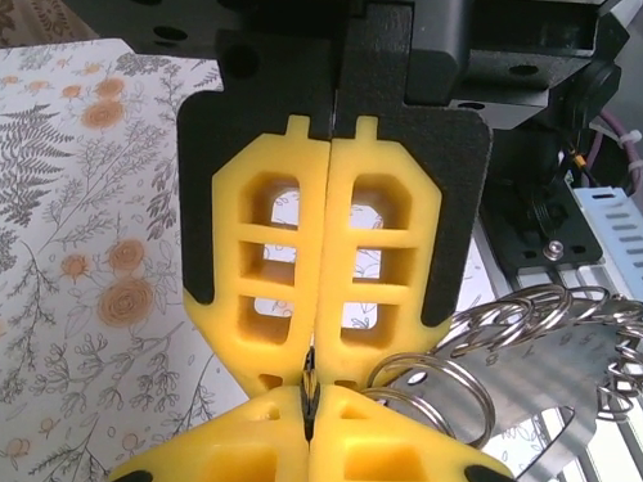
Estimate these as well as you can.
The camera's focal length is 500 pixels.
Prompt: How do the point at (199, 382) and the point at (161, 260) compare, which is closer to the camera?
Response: the point at (199, 382)

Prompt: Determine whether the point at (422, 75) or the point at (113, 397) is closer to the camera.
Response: the point at (422, 75)

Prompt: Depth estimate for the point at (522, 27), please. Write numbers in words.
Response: ten centimetres

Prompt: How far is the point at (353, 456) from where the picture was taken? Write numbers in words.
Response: seven centimetres

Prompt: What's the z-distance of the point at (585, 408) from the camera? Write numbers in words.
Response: twelve centimetres

